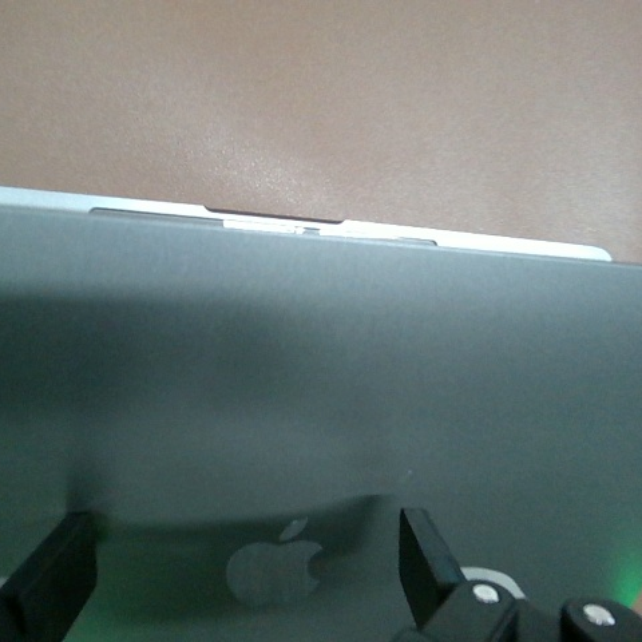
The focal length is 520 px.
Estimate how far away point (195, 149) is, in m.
0.196
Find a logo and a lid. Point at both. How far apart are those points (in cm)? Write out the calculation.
Logo: at (246, 574), depth ≈ 15.6 cm
Lid: at (280, 375), depth ≈ 13.1 cm
Offset across the image ≈ 6.4 cm
Depth offset = 15.6 − 13.1 = 2.5 cm
Straight-line distance = √(offset across the image² + depth offset²) = √(6.4² + 2.5²) = 6.9 cm
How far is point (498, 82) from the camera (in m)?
0.218
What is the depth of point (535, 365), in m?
0.143
